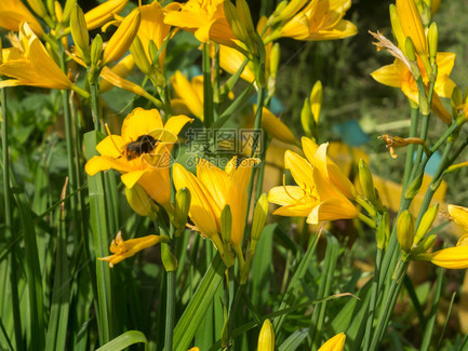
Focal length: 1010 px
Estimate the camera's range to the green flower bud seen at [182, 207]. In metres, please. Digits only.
0.904
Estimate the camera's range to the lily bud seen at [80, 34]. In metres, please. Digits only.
0.970
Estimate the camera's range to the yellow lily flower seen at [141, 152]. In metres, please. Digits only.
0.946
